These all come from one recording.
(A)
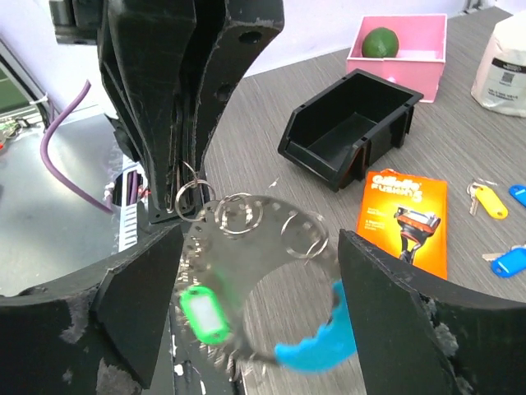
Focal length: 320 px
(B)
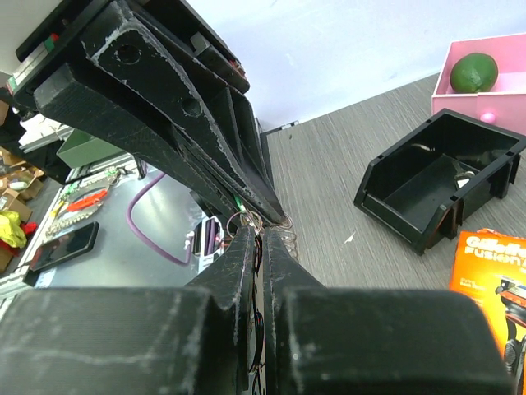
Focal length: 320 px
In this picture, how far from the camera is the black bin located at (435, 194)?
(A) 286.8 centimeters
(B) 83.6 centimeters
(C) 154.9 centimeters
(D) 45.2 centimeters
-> (D)
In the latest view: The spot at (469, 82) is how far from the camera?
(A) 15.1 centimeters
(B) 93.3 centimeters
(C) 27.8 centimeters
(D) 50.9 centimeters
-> (D)
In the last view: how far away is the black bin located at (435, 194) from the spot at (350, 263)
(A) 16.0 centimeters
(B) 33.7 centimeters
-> (A)
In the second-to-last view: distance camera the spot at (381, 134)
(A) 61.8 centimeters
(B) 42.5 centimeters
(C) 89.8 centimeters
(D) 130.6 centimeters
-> (B)
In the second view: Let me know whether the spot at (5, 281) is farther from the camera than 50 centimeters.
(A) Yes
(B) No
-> (A)
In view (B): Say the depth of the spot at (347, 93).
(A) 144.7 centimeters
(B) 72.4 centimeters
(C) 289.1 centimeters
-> (B)
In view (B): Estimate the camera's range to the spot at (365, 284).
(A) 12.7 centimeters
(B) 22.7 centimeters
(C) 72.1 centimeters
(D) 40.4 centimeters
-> (D)
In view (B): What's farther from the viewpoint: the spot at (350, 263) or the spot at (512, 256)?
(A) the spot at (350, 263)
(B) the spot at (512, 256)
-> (A)
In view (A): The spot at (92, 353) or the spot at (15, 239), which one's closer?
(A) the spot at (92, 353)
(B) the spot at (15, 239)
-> (A)
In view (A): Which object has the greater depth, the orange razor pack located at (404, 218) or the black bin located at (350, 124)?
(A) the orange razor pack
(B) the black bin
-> (B)
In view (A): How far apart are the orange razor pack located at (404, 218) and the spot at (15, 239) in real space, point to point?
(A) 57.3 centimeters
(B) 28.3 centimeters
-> (A)
